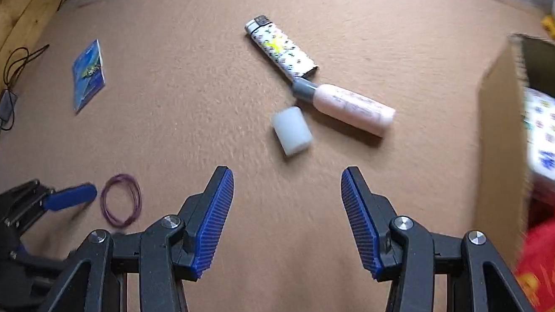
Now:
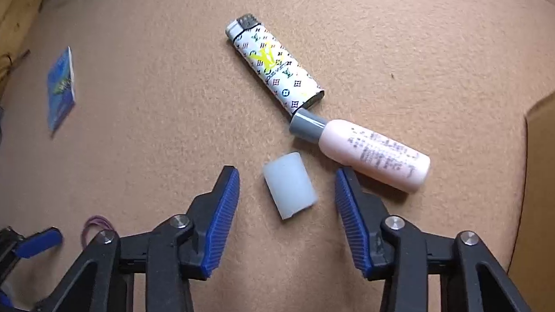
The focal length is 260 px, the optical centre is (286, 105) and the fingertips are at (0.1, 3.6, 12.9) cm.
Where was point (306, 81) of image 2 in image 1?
[305, 60]
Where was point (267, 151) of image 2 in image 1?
[275, 109]
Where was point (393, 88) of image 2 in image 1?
[368, 67]
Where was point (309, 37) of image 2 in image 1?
[308, 32]
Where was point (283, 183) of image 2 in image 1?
[287, 127]
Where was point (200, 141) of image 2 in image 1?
[222, 105]
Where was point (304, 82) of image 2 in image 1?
[304, 60]
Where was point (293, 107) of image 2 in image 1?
[295, 76]
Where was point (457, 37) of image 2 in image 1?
[421, 32]
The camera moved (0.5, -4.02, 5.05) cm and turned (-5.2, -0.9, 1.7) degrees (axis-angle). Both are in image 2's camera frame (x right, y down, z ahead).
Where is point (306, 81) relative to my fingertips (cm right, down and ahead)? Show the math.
Same point in image 1: (305, 60)
Lens distortion: small
Corrected for the turn = (305, 60) rotated by (5.2, 0.9, -1.7) degrees = (308, 35)
Parallax in y = 35 - 81 = -46 px
Pixels from centre = 35 - 105 = -70 px
Depth = (focal length · move down - pixels from centre · move ahead) / parallax = (260 · (-4.02) - (-70) · 5.05) / (-46) = (-1045.2 - (-353.5)) / (-46) = -691.7 / (-46) = 15.0 cm
Right of the camera = (x - centre x) · depth / focal length = (306 - 286) · 15.0 / 260 = 1.2 cm
Down from the camera = (y - centre y) · depth / focal length = (81 - 105) · 15.0 / 260 = -1.4 cm
From the fingertips = (right, down, depth) - fingertips = (1.2, -1.4, 15.0) - (0.1, 3.6, 12.9) = (1.1, -5.0, 2.1) cm
Would the fingertips close on that exact spot? no
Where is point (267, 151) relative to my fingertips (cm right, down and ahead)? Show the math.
Same point in image 1: (275, 109)
Lens distortion: small
Corrected for the turn = (275, 109) rotated by (5.2, 0.9, -1.7) degrees = (279, 86)
Parallax in y = 86 - 151 = -65 px
Pixels from centre = 86 - 105 = -19 px
Depth = (focal length · move down - pixels from centre · move ahead) / parallax = (260 · (-4.02) - (-19) · 5.05) / (-65) = (-1045.2 - (-95.95)) / (-65) = -949.25 / (-65) = 14.6 cm
Right of the camera = (x - centre x) · depth / focal length = (267 - 286) · 14.6 / 260 = -1.1 cm
Down from the camera = (y - centre y) · depth / focal length = (151 - 105) · 14.6 / 260 = 2.6 cm
From the fingertips = (right, down, depth) - fingertips = (-1.1, 2.6, 14.6) - (0.1, 3.6, 12.9) = (-1.2, -1.0, 1.7) cm
Would the fingertips close on that exact spot? no
